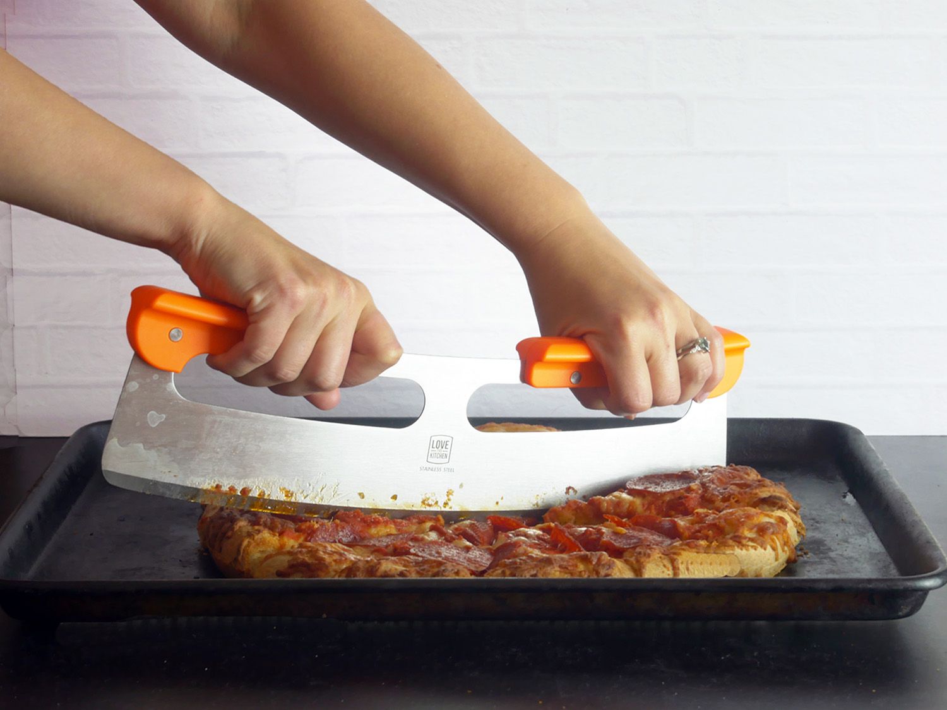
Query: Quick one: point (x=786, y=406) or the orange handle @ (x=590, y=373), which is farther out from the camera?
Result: Depth comparison of the orange handle @ (x=590, y=373) and point (x=786, y=406): the farther is point (x=786, y=406).
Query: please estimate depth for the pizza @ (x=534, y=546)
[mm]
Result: The pizza @ (x=534, y=546) is at a depth of 848 mm.
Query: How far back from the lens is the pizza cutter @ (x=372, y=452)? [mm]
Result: From the lens, the pizza cutter @ (x=372, y=452) is about 898 mm away.
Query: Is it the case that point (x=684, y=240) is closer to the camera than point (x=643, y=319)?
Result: No.
